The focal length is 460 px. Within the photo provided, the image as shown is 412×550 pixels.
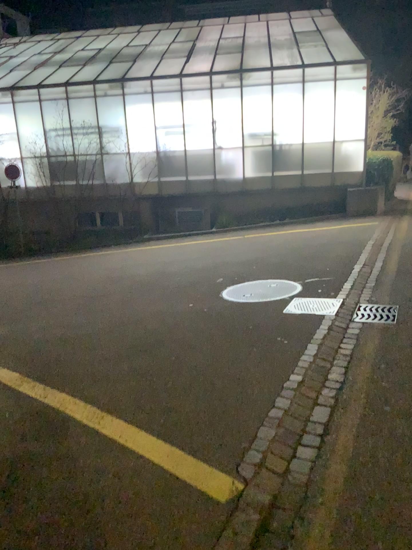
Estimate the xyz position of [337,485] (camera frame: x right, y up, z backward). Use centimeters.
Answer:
(62, -102, -216)

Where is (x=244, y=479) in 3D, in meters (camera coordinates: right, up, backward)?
(0.19, -1.01, -2.21)

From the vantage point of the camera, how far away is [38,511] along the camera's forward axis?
81.9 inches

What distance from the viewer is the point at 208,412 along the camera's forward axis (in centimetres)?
281

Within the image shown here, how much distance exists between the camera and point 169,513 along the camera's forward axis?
2.01m

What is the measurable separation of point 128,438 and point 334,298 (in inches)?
118

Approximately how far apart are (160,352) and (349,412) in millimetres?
1687

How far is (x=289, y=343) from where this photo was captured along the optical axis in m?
3.79

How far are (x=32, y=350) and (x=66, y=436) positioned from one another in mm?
1827

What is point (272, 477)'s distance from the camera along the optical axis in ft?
7.34

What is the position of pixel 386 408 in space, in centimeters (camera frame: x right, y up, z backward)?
(110, -84, -277)

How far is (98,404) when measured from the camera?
3.07 m

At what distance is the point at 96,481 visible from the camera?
225 cm

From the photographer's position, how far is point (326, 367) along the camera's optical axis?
3352 mm

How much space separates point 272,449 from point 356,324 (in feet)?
6.82

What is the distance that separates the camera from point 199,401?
2.96 meters

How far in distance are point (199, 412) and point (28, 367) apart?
1.80 m
